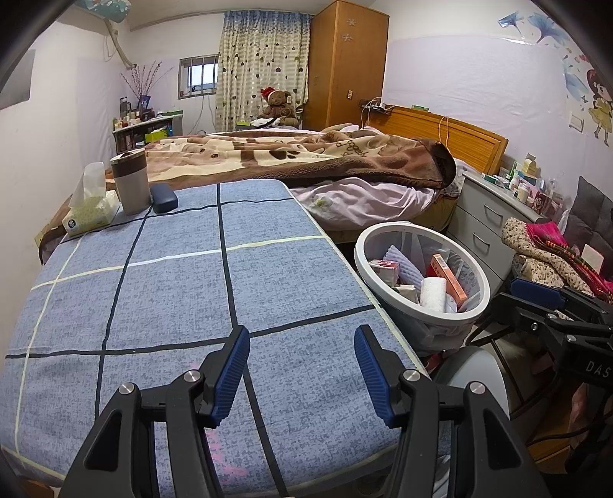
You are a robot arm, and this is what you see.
Estimate the distance between the camera and the table at pixel (172, 299). Use inches. A rough figure will do. Just the number.
10
What depth would a depth sensor at the camera report for point (437, 239)? Use inches. A rough figure will do. Just the number.
16
How far into the scene is point (227, 292), counting from the camera? Use inches. A rough figure will do. Just the number.
11
Need depth of point (292, 254) from the camera. Use inches. A rough figure will do. Just the number.
13
Give the 3D distance separating the table at pixel (172, 299) and point (227, 292). Use inches. A rough figure will do. Just the number.
3
How much distance separates the camera from point (341, 343)? Use inches. A rough figure will do. Just the number.
9
How much is the distance from point (448, 373) to point (284, 233)? Use inches. A rough figure will do. Just the number.
13
What distance is point (448, 373) from the camera at? Use inches. A rough figure will do. Just the number.
11
